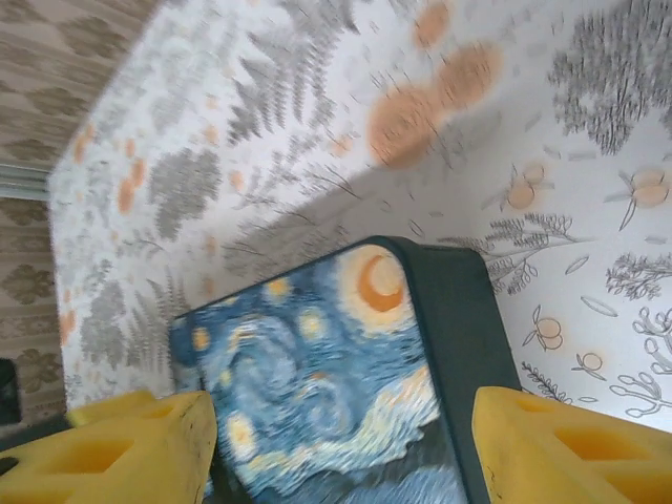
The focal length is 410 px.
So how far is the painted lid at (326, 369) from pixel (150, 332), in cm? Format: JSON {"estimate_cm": 32.3}
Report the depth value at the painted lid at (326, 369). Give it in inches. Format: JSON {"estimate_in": 6.4}
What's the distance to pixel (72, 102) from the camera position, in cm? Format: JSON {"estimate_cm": 58.1}
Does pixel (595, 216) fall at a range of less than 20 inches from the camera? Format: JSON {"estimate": true}
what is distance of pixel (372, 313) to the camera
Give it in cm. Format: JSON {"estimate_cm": 14.7}
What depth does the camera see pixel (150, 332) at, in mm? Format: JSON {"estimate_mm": 421}
